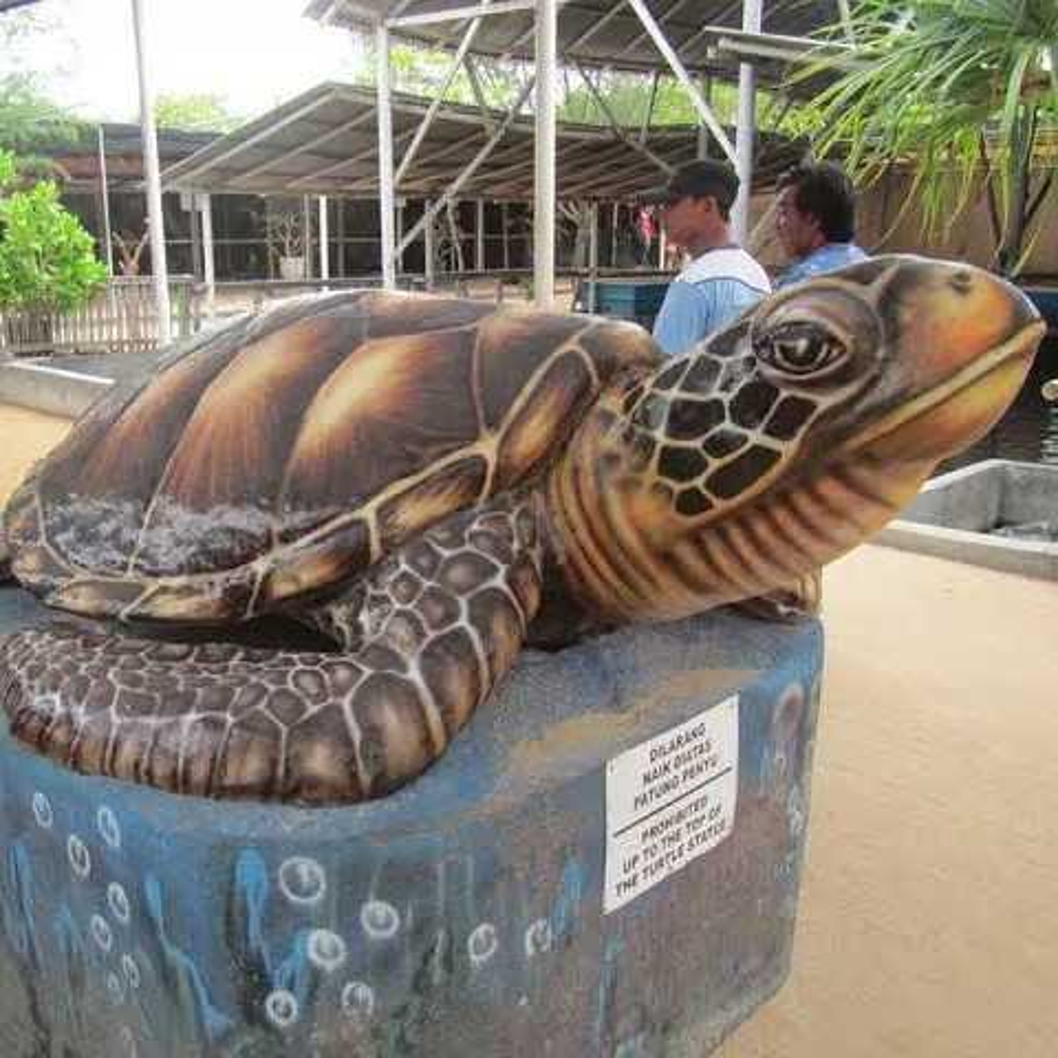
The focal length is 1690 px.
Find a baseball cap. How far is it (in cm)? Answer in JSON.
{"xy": [697, 184], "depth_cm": 463.4}
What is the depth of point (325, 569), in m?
2.958
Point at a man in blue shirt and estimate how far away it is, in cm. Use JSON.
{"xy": [710, 254], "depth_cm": 460.1}
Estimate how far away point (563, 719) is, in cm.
304.2
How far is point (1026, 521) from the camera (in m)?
6.862
